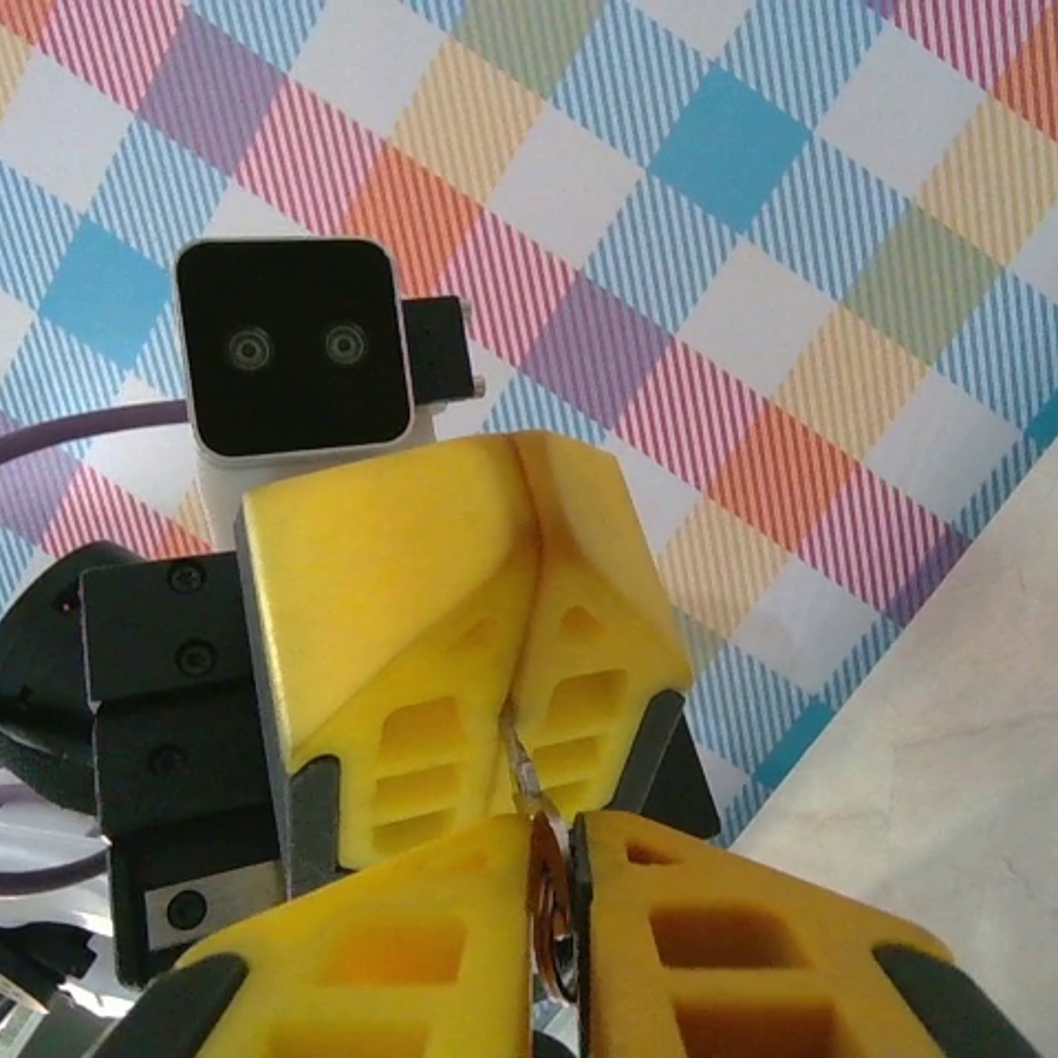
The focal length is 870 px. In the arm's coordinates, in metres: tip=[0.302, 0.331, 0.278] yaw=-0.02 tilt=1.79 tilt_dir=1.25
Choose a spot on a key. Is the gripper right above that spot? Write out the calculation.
Key: at (519, 763)
Spot straight below the gripper: (556, 858)
Gap right in the image ≈ 0.004 m
Gap up in the image ≈ 0.010 m
Image right, in the arm's axes = (cos(yaw), sin(yaw)) = (cos(-0.02), sin(-0.02)) = (1.000, -0.020)
Image up, in the arm's axes = (-sin(yaw), cos(yaw)) = (0.020, 1.000)
Move = gap right * image right + gap up * image up = 0.004 * (1.000, -0.020) + 0.010 * (0.020, 1.000) = (0.004, 0.010) m
Target = tip + move = (0.302, 0.331) + (0.004, 0.010) = (0.306, 0.341) m
Distance to move = sqrt(0.004^2 + 0.010^2) = 0.011 m
Lined up (within 0.02 m)? 0.011 < 0.02, so yes
